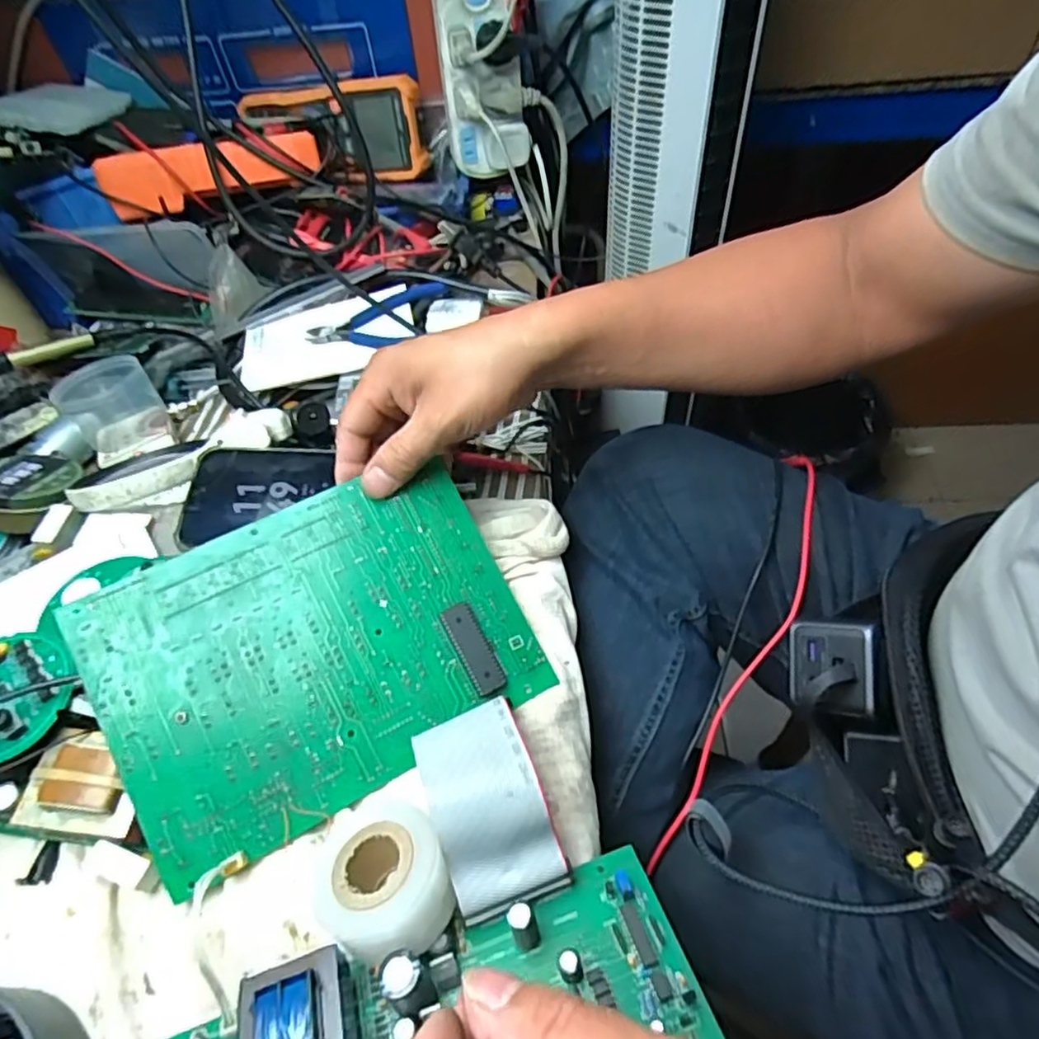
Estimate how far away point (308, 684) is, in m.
0.35
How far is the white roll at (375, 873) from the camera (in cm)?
29.7
